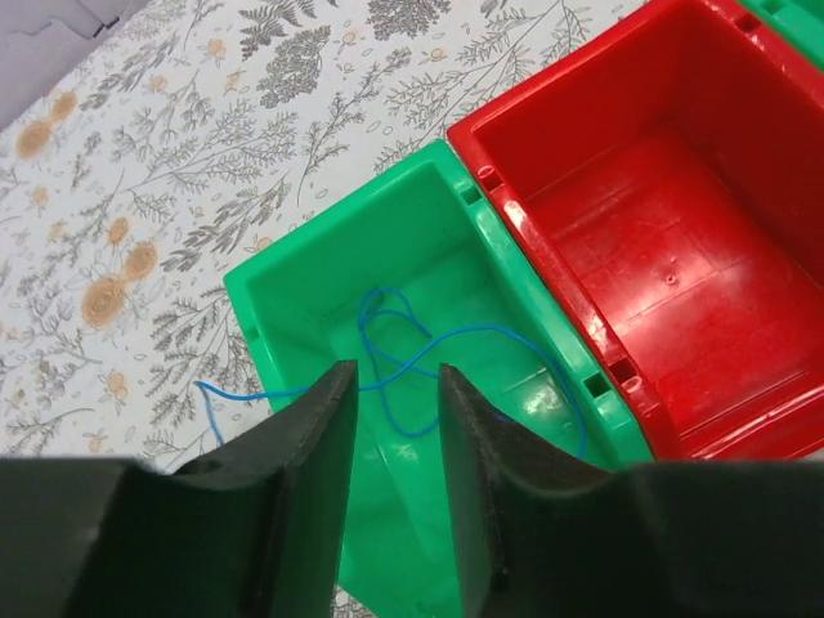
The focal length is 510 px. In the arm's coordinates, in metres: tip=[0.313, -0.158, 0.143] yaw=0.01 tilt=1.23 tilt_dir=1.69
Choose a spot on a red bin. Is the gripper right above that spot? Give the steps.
Red bin: pixel (541, 71)
Where the gripper would land: (471, 422)
Gap right in the image ≈ 0.051 m
Gap up in the image ≈ 0.138 m
Image right, in the arm's axes = (cos(yaw), sin(yaw)) = (cos(0.01), sin(0.01)) = (1.000, 0.010)
Image up, in the arm's axes = (-sin(yaw), cos(yaw)) = (-0.010, 1.000)
Move = gap right × image right + gap up × image up = 0.051 × (1.000, 0.010) + 0.138 × (-0.010, 1.000) = (0.050, 0.139) m
Target = tip + move = (0.313, -0.158) + (0.050, 0.139) = (0.363, -0.019) m
Distance to move = √(0.050² + 0.139²) = 0.148 m
Lined up (within 0.02 m)? 0.148 ≥ 0.02, so no
